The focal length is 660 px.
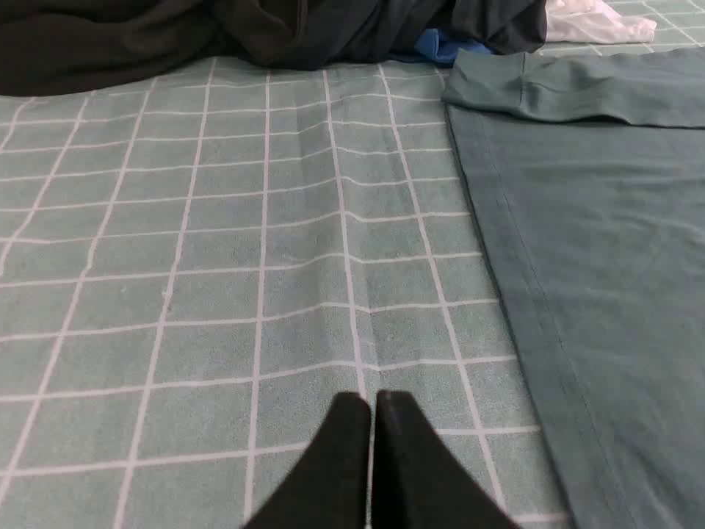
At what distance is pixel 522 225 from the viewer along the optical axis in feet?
1.28

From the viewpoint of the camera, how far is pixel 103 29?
538 millimetres

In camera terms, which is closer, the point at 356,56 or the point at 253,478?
the point at 253,478

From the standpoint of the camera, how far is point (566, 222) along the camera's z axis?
1.278 ft

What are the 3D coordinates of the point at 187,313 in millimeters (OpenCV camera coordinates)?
(-85, 25, 341)

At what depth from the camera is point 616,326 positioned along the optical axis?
0.32 metres

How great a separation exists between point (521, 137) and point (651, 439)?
0.833ft

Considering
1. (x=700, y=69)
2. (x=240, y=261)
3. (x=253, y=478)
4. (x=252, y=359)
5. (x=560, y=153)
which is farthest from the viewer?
(x=700, y=69)

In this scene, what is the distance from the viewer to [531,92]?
0.51m

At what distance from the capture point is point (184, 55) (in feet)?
1.91

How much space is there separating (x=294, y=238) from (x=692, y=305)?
216 millimetres

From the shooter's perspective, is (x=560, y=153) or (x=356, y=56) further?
(x=356, y=56)

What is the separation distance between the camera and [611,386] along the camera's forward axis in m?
0.29

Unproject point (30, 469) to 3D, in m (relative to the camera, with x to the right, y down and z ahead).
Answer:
(-0.130, 0.083, 0.270)

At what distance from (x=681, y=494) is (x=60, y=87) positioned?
53.1cm

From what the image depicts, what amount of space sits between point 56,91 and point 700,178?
49.4 cm

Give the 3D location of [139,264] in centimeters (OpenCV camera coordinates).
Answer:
(-12.0, 0.0, 37.5)

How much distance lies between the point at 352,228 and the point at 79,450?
0.623ft

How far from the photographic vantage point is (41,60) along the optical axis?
0.55 m

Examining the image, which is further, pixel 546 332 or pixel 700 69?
pixel 700 69

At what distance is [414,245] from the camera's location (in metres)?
0.38

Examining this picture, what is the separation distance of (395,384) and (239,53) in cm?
40.9

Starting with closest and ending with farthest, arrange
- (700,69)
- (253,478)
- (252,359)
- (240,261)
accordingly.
(253,478), (252,359), (240,261), (700,69)
